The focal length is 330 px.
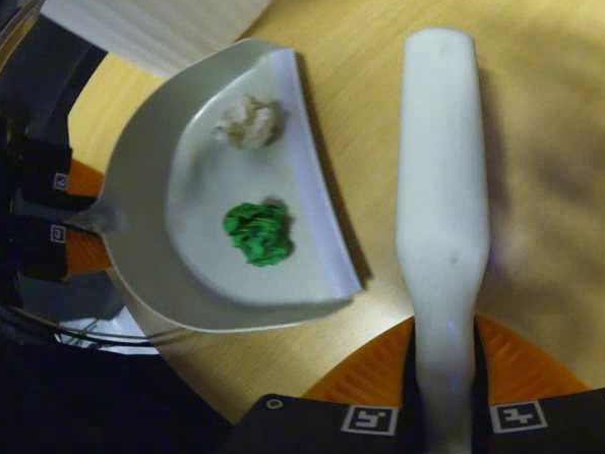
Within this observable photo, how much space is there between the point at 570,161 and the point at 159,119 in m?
0.29

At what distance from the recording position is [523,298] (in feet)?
0.44

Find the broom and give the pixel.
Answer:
[442,174]

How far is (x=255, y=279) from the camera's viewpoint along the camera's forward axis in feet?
0.72

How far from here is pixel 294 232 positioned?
206 millimetres

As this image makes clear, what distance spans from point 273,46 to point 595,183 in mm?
245

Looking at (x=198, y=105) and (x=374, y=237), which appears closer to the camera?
(x=374, y=237)

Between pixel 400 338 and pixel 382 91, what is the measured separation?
15.8cm

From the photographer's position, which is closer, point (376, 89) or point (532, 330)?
point (532, 330)

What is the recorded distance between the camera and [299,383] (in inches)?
8.11

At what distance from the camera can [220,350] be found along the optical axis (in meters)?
0.24

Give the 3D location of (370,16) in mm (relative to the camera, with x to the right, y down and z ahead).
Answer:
(35, -172, 189)

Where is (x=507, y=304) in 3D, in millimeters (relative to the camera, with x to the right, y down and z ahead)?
(100, 50, 139)

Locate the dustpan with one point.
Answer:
[145, 235]

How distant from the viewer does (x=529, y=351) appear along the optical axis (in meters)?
0.09

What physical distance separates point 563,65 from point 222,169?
24.5 centimetres

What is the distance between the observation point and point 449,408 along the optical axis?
88mm

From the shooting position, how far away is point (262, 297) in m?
0.22

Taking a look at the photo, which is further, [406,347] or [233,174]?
[233,174]
